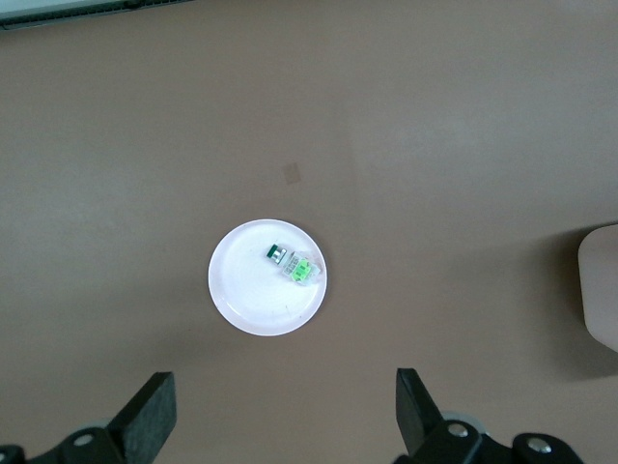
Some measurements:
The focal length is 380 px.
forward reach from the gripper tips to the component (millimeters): 409
